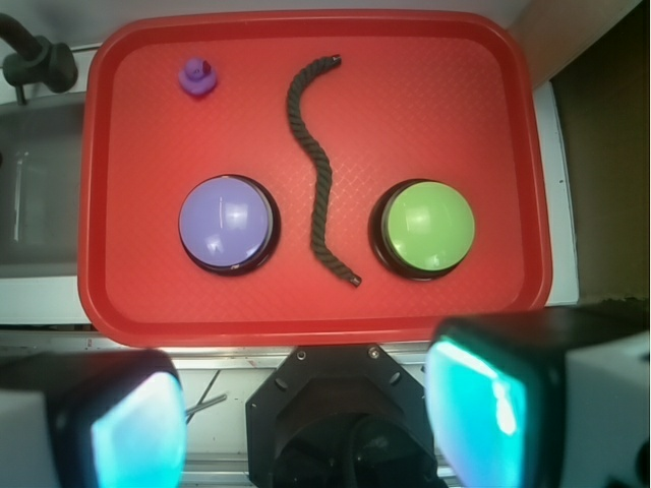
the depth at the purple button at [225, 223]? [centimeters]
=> ~26.5 cm
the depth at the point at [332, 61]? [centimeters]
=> ~30.3 cm
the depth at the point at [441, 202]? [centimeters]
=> ~26.3 cm
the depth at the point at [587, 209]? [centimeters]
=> ~29.2 cm
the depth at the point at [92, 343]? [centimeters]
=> ~28.9 cm
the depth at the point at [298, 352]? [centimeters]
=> ~27.4 cm
